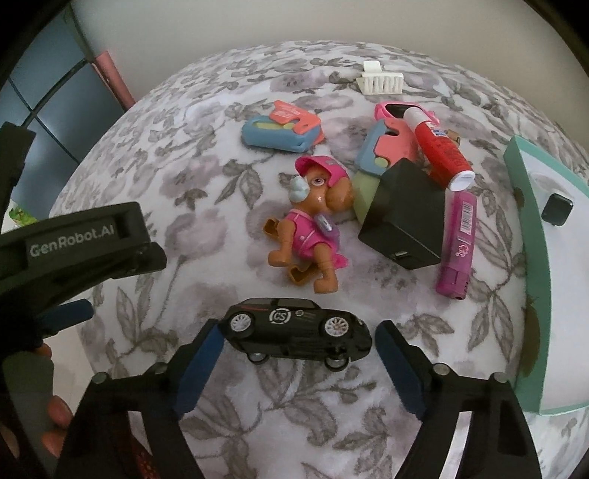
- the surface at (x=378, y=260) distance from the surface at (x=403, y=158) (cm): 6.3
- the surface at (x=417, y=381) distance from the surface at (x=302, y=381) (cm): 6.7
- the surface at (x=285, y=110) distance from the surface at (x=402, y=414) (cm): 25.0
